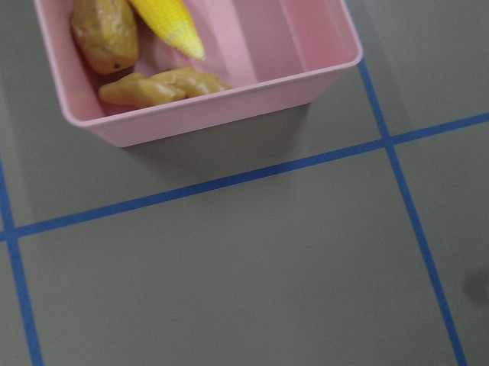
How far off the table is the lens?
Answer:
365 mm
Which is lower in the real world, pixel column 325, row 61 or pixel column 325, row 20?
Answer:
pixel column 325, row 61
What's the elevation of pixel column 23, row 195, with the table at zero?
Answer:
0 mm
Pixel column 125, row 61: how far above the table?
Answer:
29 mm
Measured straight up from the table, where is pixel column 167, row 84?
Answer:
28 mm
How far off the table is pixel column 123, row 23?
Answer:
43 mm
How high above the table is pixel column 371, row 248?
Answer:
0 mm
